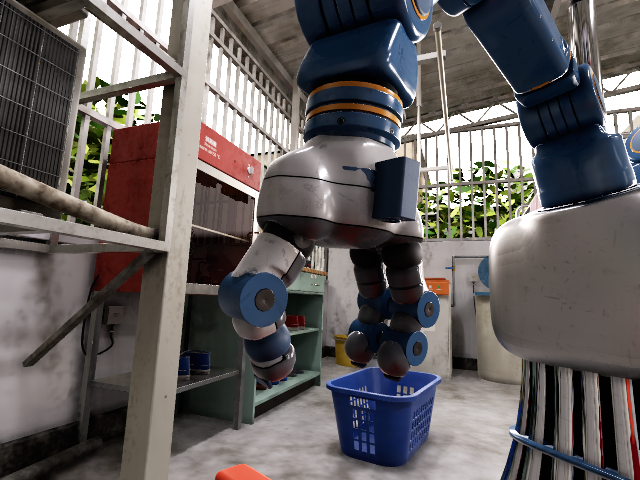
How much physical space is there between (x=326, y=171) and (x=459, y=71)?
12.940ft

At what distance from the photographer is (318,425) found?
5.999ft

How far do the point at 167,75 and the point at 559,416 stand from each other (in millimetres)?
1423

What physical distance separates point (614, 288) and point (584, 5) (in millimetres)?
631

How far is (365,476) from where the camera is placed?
131.7 cm

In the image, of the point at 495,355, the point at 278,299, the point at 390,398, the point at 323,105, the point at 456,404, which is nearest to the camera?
the point at 278,299

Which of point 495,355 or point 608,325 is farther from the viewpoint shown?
point 495,355

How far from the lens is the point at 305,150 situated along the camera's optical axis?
195 millimetres

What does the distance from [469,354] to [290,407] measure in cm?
215.8

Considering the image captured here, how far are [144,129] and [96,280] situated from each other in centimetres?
65.3

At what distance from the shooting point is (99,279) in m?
1.50

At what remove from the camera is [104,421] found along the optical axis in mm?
1530

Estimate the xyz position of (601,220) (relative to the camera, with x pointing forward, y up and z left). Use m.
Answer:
(0.559, 0.030, -0.427)

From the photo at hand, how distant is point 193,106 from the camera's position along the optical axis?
4.310ft

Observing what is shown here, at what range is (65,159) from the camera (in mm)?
993

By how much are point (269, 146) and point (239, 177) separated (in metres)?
1.44

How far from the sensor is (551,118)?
61.1cm

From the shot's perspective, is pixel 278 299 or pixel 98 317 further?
pixel 98 317

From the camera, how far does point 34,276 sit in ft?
4.33

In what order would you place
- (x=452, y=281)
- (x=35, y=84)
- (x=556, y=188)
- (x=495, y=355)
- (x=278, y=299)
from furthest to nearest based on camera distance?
(x=452, y=281)
(x=495, y=355)
(x=35, y=84)
(x=556, y=188)
(x=278, y=299)

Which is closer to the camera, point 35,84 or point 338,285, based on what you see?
point 35,84

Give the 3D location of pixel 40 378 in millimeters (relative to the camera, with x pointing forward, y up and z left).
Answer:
(1331, -500, 1010)

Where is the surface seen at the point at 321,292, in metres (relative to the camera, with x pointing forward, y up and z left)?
(2.757, -0.393, -0.011)
